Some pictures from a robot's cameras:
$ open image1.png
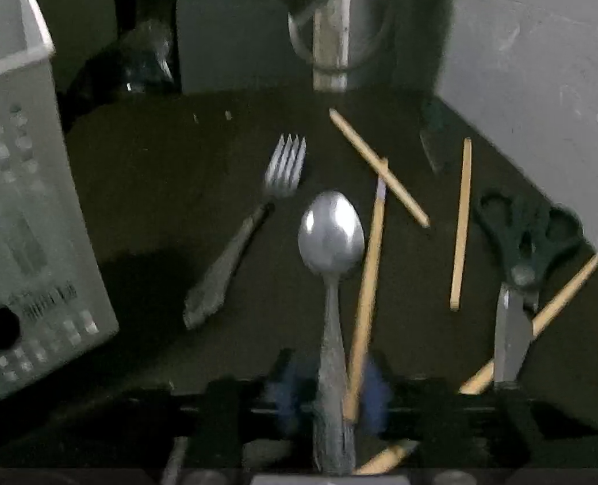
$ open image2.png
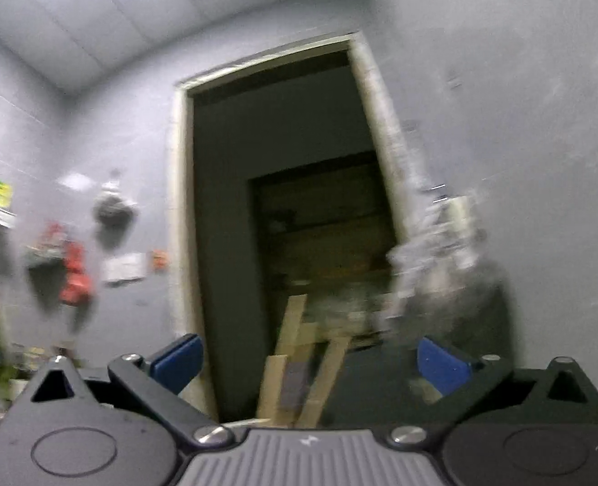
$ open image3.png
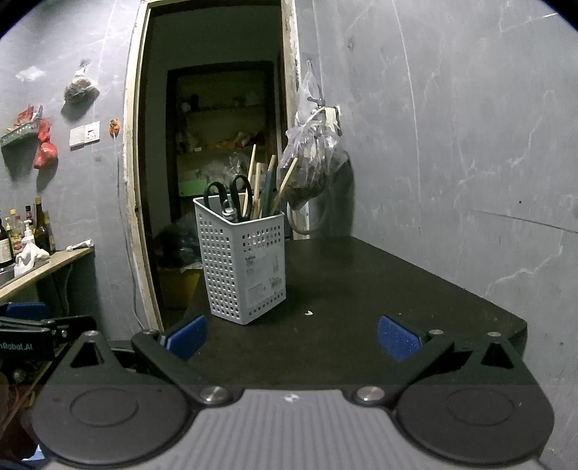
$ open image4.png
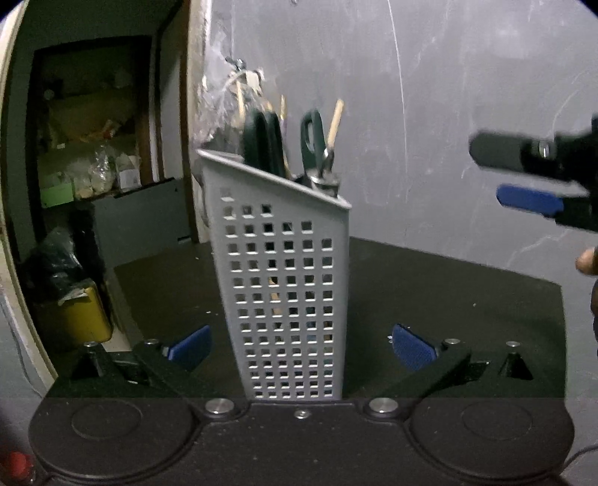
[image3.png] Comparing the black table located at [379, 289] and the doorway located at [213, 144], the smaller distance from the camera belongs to the black table.
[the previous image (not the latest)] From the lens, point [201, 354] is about 11.7 in away.
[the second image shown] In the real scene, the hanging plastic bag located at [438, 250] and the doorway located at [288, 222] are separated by 73.5 in, point to point.
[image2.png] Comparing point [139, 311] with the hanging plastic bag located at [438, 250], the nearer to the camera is the hanging plastic bag located at [438, 250].
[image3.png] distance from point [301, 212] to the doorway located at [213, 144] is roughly 59.0 in
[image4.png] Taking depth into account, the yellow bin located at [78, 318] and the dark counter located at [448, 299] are 71.5 in apart.
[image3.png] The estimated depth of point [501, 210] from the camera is 13.0 in.
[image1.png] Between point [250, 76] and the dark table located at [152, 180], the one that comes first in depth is the dark table located at [152, 180].
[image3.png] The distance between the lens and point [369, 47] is 23.6 in.
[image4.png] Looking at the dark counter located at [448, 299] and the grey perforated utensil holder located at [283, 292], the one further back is the dark counter.
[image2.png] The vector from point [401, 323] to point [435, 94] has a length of 22.9 in.
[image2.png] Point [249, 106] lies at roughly 84.7 in from the camera.
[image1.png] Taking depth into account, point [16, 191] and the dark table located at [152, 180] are 8.4 in apart.
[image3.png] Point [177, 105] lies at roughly 80.4 in from the camera.
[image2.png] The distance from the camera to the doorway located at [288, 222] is 95.9 in.
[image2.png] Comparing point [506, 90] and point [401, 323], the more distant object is point [401, 323].
